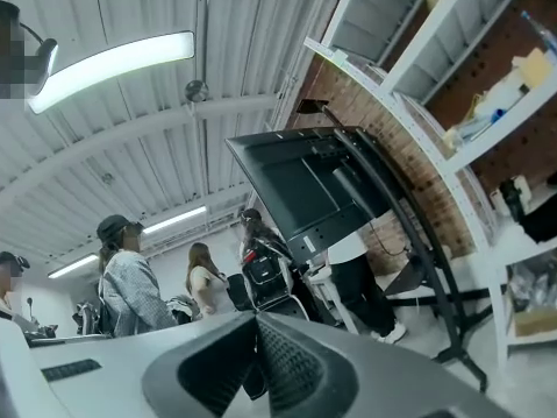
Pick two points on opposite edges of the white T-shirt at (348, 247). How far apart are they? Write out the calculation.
Real span ≈ 30.7 cm
Endpoints: (328, 258), (363, 241)
Span in the image = √((363 - 328)² + (258 - 241)²) = 39 px
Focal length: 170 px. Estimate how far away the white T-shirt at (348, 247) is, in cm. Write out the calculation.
Distance = focal length × real span / span in the image = 170 × 30.7 / 39 = 133.8 cm
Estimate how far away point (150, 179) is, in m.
2.398
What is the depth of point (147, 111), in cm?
145.2
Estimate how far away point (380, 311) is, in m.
1.154
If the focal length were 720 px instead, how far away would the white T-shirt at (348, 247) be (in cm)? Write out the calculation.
Distance = focal length × real span / span in the image = 720 × 30.7 / 39 = 566.8 cm
